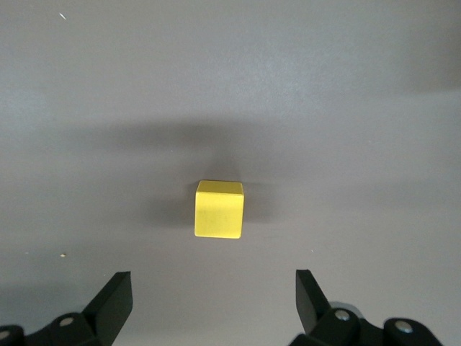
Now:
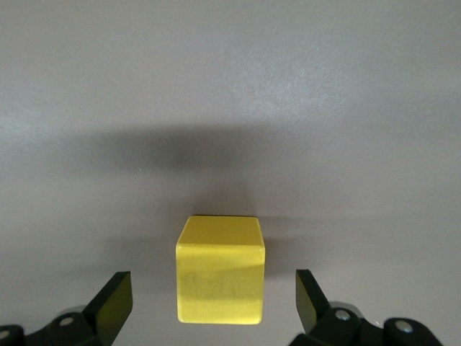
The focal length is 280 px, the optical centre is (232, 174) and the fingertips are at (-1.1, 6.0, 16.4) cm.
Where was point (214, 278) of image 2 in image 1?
[216, 212]
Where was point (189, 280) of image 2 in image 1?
[202, 212]
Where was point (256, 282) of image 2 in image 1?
[238, 214]
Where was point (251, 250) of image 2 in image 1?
[236, 196]
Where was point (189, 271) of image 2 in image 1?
[202, 207]
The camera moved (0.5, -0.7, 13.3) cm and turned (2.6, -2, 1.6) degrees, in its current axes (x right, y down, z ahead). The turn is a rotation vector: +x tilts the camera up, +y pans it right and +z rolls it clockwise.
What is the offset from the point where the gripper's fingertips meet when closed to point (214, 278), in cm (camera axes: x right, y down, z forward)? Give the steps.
In image 1: (216, 212)
Lens distortion: small
With the camera's turn undone = (216, 212) rotated by (-2.6, 2, -1.6) degrees = (227, 225)
Shift in y = 225 - 278 = -53 px
Pixels from centre = 225 - 174 = 51 px
Depth = (focal length * move down - pixels from centre * move ahead) / shift = (280 * (-0.7) - 51 * 13.3) / (-53) = (-196 - 678.3) / (-53) = -874.3 / (-53) = 16.5 cm
Right of the camera = (x - centre x) * depth / focal length = (214 - 232) * 16.5 / 280 = -1.1 cm
Down from the camera = (y - centre y) * depth / focal length = (278 - 174) * 16.5 / 280 = 6.1 cm
From the fingertips = (right, down, depth) - fingertips = (-1.1, 6.1, 16.5) - (-1.1, 6.0, 16.4) = (0.0, 0.1, 0.1) cm
Between the fingers? yes
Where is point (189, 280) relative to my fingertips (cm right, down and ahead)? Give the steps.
In image 1: (202, 212)
Lens distortion: small
With the camera's turn undone = (202, 212) rotated by (-2.6, 2, -1.6) degrees = (213, 226)
Shift in y = 226 - 280 = -54 px
Pixels from centre = 226 - 174 = 52 px
Depth = (focal length * move down - pixels from centre * move ahead) / shift = (280 * (-0.7) - 52 * 13.3) / (-54) = (-196 - 691.6) / (-54) = -887.6 / (-54) = 16.4 cm
Right of the camera = (x - centre x) * depth / focal length = (189 - 232) * 16.4 / 280 = -2.5 cm
Down from the camera = (y - centre y) * depth / focal length = (280 - 174) * 16.4 / 280 = 6.2 cm
From the fingertips = (right, down, depth) - fingertips = (-2.5, 6.2, 16.4) - (-1.1, 6.0, 16.4) = (-1.4, 0.2, 0.0) cm
Between the fingers? yes
